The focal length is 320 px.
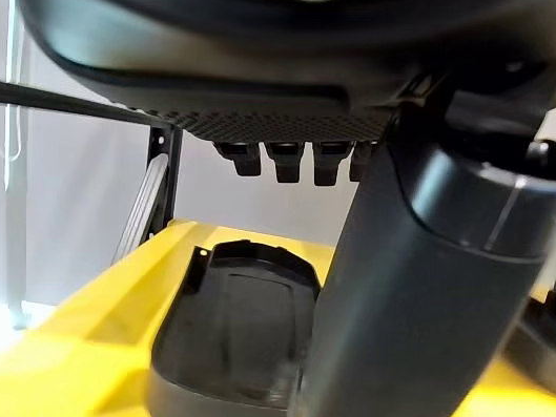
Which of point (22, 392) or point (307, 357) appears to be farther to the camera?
point (22, 392)

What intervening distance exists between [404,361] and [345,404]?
20 mm

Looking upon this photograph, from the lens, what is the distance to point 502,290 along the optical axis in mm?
49

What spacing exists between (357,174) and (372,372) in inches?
3.43

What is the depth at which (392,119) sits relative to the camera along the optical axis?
0.064m

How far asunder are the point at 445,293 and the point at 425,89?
3.5 cm

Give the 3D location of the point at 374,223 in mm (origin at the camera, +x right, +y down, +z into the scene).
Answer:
(19, 3, 60)

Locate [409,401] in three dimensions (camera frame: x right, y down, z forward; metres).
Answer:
(0.027, 0.039, 0.063)

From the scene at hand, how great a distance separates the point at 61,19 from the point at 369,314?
70mm

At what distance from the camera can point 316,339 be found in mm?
79

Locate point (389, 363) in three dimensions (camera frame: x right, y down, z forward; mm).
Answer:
(22, 31, 61)

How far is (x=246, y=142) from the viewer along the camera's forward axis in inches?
3.87

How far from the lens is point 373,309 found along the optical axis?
0.198ft

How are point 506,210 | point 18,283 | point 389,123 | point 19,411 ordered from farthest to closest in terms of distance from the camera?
point 18,283
point 19,411
point 389,123
point 506,210

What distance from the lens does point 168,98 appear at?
0.063 m

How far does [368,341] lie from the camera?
0.206 feet

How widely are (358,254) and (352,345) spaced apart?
0.062ft

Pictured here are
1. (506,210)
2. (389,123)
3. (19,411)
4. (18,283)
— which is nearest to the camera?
(506,210)

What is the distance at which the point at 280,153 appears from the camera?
4.95 inches

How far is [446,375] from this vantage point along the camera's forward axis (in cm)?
5.8

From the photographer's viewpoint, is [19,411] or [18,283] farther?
[18,283]

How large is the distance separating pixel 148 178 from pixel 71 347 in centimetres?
41.3

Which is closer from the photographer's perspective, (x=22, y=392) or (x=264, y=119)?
(x=264, y=119)
